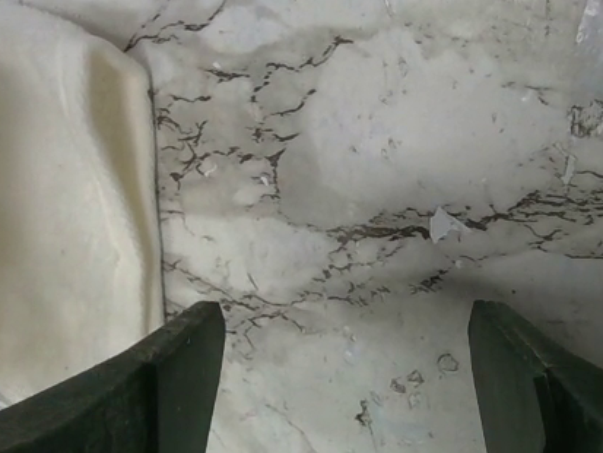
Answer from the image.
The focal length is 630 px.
range to the spot at column 43, row 53 ... 21 centimetres
camera-to-spot at column 25, row 148 distance ... 23 centimetres
the spot at column 370, row 238 depth from viewpoint ... 17 centimetres
depth of the spot at column 199, row 130 ... 20 centimetres
farther-by the spot at column 56, row 154 vs the spot at column 428, row 230 ... 7 centimetres
distance camera to the spot at column 240, row 8 ... 17 centimetres
Euclidean distance the spot at column 199, row 130 to the spot at column 25, row 148 ... 7 centimetres
